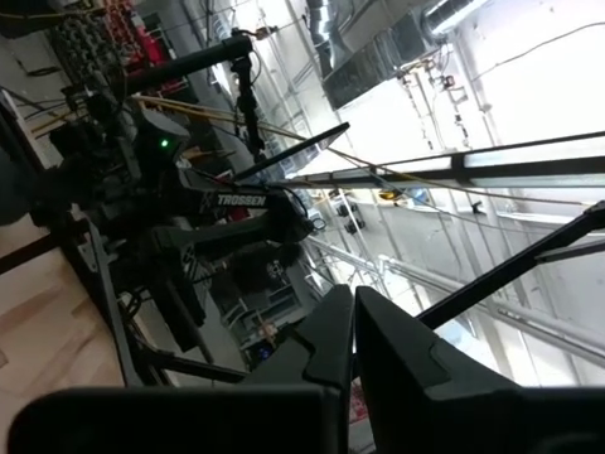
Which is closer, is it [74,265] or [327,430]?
[327,430]

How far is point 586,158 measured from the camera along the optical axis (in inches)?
45.82

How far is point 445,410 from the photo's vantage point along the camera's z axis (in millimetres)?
49

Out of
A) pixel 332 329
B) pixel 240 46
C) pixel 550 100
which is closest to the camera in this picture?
pixel 332 329

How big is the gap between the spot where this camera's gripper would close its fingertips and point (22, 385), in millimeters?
618

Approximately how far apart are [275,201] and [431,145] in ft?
9.371

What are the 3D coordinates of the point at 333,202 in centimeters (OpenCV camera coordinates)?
(38.5, -30.3, 504.7)

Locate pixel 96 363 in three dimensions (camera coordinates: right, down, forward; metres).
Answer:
(-0.409, 0.272, 0.816)

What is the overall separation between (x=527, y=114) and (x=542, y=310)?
1498 millimetres

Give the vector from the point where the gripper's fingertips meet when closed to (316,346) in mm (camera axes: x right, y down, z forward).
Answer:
(-11, 0, -39)

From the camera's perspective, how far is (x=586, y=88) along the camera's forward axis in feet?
6.706

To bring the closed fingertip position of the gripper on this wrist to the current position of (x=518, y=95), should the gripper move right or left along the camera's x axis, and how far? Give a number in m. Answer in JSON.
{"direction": "right", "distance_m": 1.324}

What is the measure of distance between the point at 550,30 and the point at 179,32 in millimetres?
3539

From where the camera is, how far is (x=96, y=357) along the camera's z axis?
829 mm

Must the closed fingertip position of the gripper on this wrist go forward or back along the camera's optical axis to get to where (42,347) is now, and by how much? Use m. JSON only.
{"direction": "forward", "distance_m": 0.536}

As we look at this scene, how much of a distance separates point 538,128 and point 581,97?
33.2cm

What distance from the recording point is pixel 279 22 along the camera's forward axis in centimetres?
449.6

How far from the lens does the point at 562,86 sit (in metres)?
2.174

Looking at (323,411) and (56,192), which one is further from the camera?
(56,192)

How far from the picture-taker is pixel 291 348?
0.069 meters

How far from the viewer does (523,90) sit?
7.975ft

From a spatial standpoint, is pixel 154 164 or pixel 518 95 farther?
pixel 518 95

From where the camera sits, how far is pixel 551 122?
2311 millimetres

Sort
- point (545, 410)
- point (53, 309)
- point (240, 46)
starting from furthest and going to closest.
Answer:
point (240, 46) → point (53, 309) → point (545, 410)

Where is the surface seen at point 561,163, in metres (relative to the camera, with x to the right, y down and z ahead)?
(0.812, -0.200, 1.244)

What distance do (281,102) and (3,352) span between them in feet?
14.874

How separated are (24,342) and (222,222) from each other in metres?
0.342
